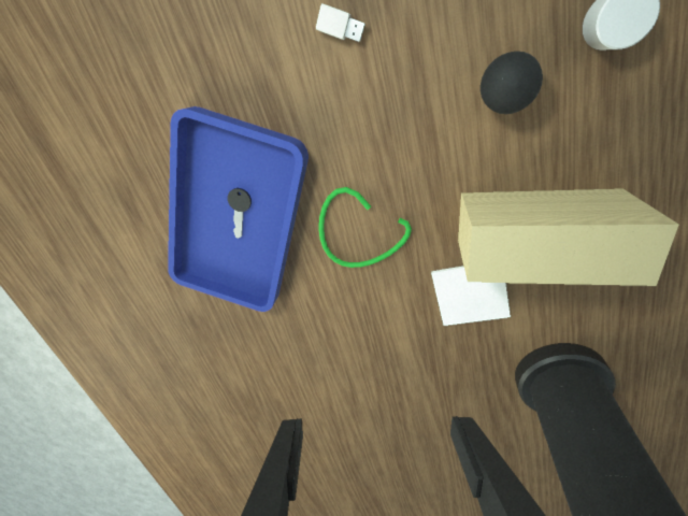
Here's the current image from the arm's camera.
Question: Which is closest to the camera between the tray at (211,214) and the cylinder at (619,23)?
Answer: cylinder

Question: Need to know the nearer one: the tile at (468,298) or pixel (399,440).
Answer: tile at (468,298)

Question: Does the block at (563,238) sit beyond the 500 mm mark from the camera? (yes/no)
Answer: No.

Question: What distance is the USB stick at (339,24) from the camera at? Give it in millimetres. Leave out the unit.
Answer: 264

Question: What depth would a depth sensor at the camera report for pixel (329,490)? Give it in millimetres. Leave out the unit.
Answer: 575

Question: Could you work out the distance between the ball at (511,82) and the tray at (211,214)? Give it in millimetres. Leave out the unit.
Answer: 286

